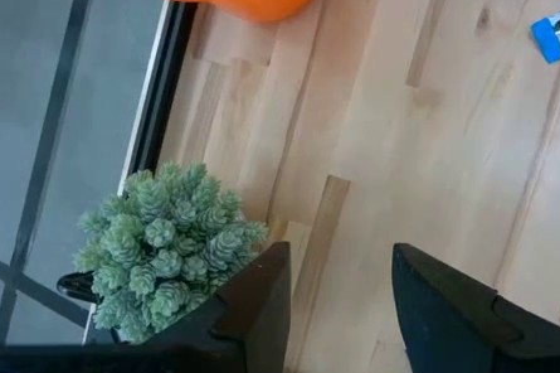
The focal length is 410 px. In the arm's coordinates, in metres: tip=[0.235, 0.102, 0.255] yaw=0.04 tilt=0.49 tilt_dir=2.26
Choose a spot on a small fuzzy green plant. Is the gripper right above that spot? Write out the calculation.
Small fuzzy green plant: pixel (174, 241)
Going straight down, the gripper lands at: (409, 220)
Error right in the image ≈ -0.159 m
Error up in the image ≈ -0.013 m
Image right, in the arm's axes = (cos(yaw), sin(yaw)) = (cos(0.04), sin(0.04)) = (0.999, 0.040)
Image up, in the arm's axes = (-sin(yaw), cos(yaw)) = (-0.040, 0.999)
Move = error right × image right + error up × image up = -0.159 × (0.999, 0.040) + (-0.013) × (-0.040, 0.999) = (-0.158, -0.019) m
New position = tip + move = (0.235, 0.102) + (-0.158, -0.019) = (0.077, 0.083) m
Distance to move = √((-0.158)² + (-0.019)²) = 0.159 m
Lined up (within 0.02 m)? 0.159 ≥ 0.02, so no
